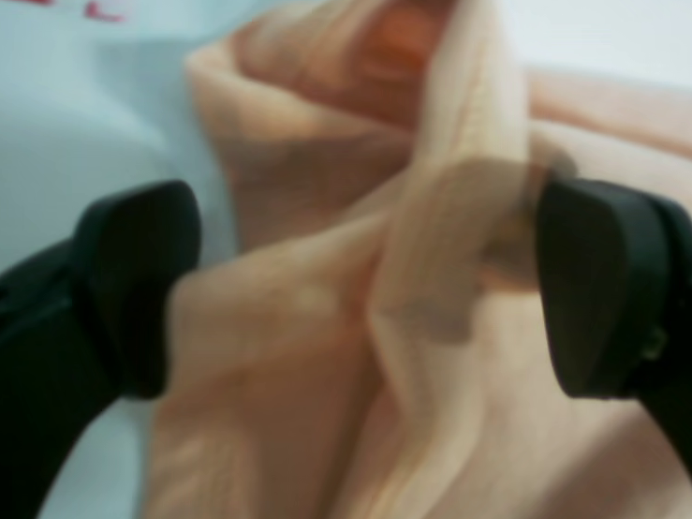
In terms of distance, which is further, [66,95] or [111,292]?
[66,95]

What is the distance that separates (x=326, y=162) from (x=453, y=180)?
0.091 ft

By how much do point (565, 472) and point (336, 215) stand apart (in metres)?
0.090

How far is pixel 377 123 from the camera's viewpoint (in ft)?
0.332

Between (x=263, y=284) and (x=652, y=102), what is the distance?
107 mm

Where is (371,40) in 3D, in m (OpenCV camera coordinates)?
(0.005, -0.041, 0.095)

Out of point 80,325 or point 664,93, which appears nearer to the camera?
point 80,325

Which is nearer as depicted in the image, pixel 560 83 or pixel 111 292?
pixel 111 292

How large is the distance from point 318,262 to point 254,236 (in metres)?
0.024

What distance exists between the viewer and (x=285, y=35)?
98 mm

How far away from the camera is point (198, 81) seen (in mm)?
115

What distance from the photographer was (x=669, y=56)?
123mm

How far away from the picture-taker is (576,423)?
12.9cm

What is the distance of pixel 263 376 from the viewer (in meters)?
0.121

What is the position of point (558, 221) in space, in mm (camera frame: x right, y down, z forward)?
(37, -7, 86)

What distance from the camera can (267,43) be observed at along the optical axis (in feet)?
0.336

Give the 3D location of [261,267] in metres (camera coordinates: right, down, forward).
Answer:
(-0.015, 0.001, 0.091)

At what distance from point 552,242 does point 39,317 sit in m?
0.080

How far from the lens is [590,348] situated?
75 mm

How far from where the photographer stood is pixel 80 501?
130mm

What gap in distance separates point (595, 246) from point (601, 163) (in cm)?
3.6
